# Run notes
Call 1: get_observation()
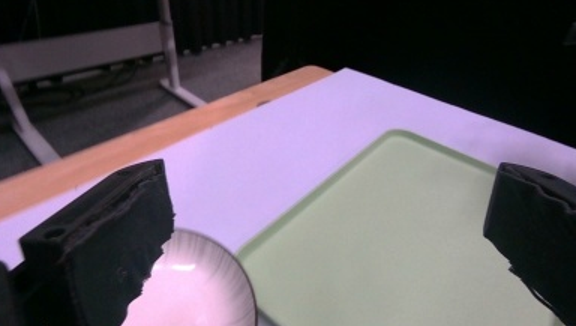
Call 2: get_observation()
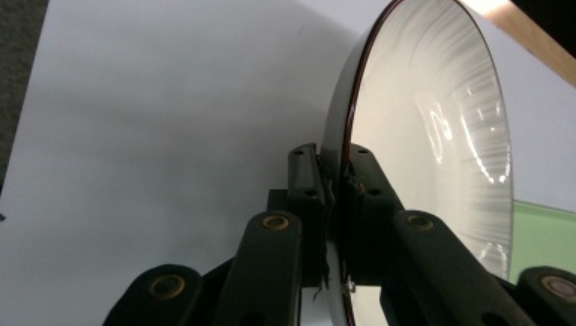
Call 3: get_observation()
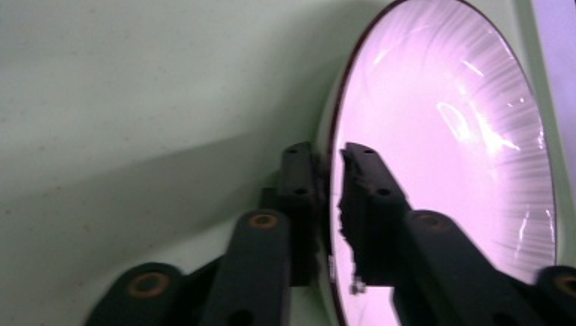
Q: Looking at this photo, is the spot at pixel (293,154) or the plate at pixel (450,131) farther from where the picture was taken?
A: plate at pixel (450,131)
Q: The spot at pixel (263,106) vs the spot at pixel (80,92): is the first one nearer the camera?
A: No.
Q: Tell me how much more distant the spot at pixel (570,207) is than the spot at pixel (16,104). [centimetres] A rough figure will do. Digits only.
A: 19
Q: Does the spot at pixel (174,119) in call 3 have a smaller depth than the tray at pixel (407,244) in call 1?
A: Yes.
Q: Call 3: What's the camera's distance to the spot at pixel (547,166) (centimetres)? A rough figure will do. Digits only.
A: 19
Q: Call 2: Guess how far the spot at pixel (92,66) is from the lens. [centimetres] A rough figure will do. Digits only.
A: 14
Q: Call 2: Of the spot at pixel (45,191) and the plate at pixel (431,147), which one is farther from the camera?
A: plate at pixel (431,147)
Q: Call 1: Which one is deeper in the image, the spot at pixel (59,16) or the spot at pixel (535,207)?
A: spot at pixel (59,16)
